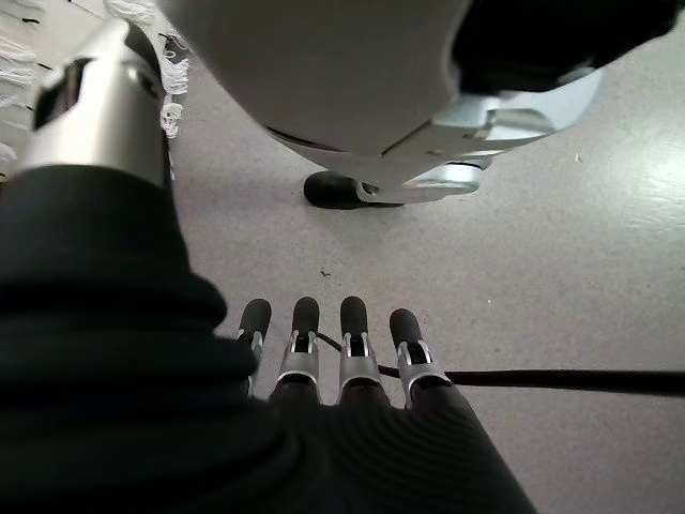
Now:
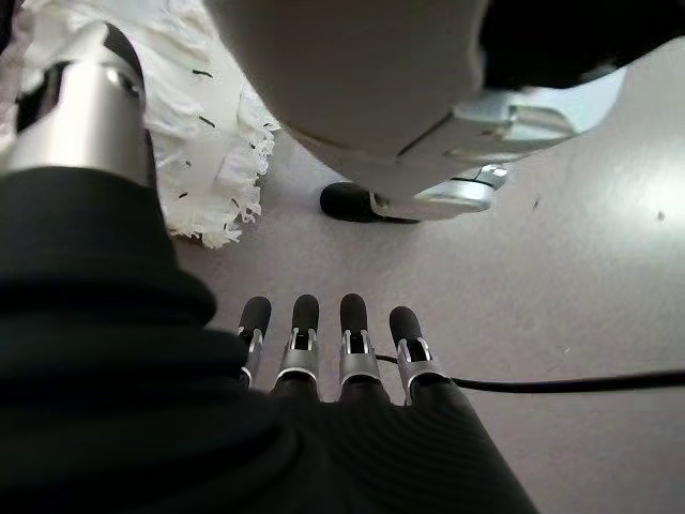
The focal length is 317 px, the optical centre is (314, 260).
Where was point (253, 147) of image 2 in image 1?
hidden
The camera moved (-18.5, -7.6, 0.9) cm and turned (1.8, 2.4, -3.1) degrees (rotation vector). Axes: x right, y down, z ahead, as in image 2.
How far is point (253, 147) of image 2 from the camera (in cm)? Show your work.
Match in image 1: hidden, so can't triangulate
Depth ~ 45.2 cm
